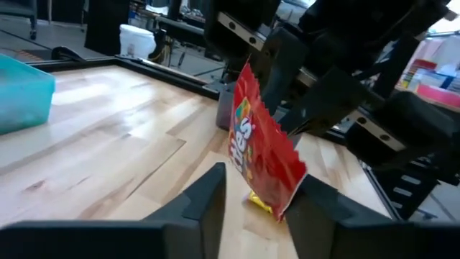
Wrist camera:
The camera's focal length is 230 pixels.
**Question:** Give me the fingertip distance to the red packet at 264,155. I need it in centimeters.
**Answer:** 1.9

